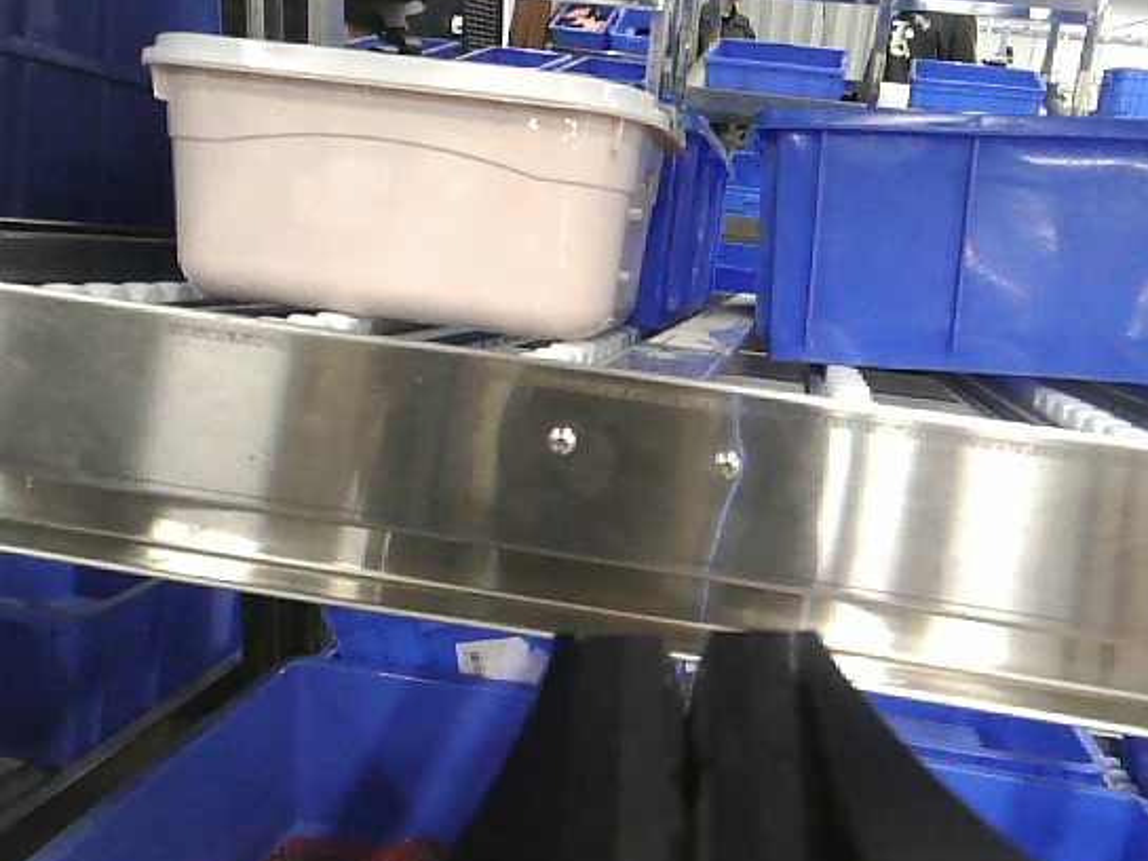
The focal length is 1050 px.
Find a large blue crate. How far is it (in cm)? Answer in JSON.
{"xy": [935, 241], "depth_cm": 69.3}
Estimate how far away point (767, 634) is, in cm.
11.3
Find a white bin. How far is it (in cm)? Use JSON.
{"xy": [368, 184], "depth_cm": 61.1}
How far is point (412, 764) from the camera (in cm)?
92.0
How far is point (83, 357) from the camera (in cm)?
38.1
